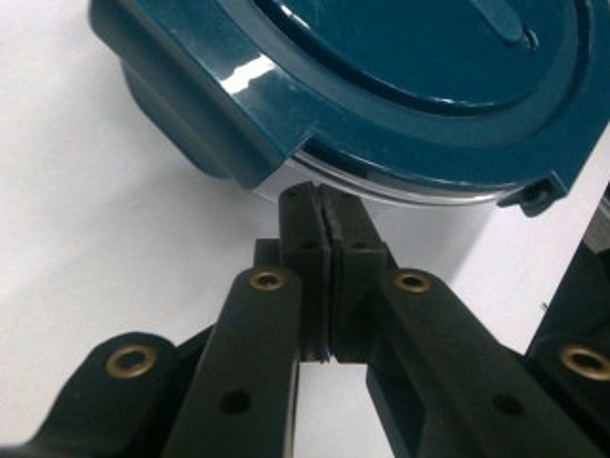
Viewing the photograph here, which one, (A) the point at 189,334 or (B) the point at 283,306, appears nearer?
(B) the point at 283,306

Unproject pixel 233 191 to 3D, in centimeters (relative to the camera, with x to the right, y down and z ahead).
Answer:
(-2.5, -1.3, 14.4)

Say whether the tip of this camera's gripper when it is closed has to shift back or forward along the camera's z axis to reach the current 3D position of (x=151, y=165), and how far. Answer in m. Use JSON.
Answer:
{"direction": "forward", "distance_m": 0.027}

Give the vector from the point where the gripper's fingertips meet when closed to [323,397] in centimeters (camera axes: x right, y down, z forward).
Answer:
(0.6, 5.9, 2.6)

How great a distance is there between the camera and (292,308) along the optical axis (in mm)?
70

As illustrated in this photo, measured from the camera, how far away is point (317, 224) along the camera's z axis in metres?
0.092

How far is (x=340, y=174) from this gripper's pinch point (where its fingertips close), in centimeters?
2.7

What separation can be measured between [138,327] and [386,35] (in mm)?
104

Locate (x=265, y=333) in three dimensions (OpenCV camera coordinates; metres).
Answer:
(-0.006, 0.016, 0.064)

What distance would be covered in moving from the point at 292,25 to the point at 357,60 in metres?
0.018

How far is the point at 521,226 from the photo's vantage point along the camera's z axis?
0.629ft

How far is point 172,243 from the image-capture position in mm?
131

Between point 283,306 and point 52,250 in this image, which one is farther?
point 52,250

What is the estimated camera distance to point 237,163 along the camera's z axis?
0.087m

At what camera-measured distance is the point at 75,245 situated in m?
0.120

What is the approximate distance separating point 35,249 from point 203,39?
8.1 cm

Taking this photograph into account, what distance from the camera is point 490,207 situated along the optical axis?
0.188m

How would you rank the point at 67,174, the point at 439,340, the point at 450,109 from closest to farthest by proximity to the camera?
the point at 439,340, the point at 450,109, the point at 67,174

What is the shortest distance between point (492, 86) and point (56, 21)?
0.140 meters

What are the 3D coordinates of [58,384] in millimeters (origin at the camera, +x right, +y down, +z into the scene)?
(-67, 42, 109)

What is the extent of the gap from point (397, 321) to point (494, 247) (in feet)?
0.432

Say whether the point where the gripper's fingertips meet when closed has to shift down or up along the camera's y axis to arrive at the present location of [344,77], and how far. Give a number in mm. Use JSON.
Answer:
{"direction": "up", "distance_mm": 25}

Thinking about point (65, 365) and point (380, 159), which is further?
point (65, 365)

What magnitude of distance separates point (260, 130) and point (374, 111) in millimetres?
23

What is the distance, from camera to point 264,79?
0.275 feet

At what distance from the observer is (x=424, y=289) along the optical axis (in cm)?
7.5

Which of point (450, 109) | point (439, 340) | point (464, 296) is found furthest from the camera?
point (464, 296)
